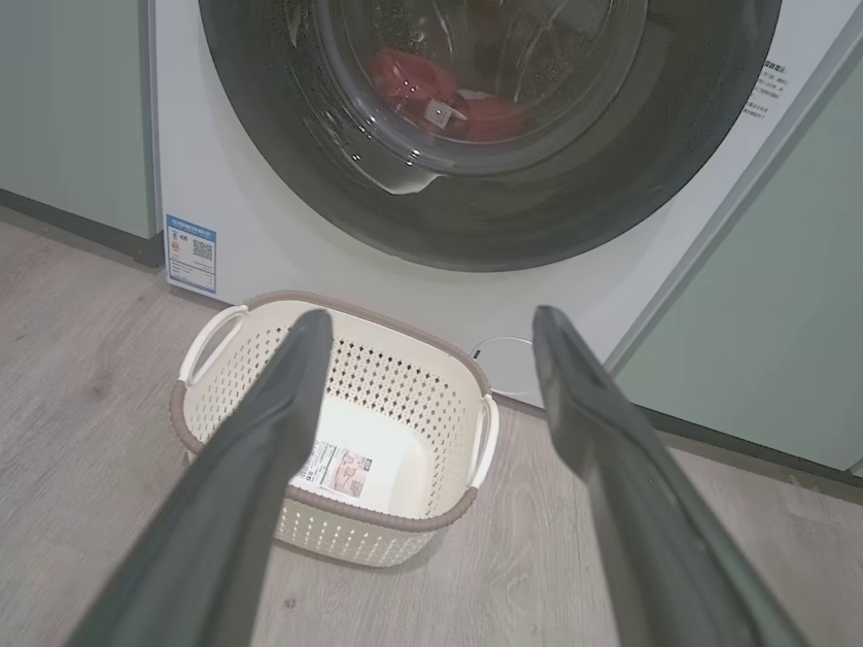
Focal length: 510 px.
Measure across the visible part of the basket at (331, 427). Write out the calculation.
Actual size: about 26.4 cm
Endpoints: (289, 542), (373, 314)
Size in the image = sqrt((373 - 289)^2 + (542 - 314)^2) = 243 px
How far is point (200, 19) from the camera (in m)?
0.497
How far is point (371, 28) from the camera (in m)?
0.571
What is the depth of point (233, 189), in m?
0.616
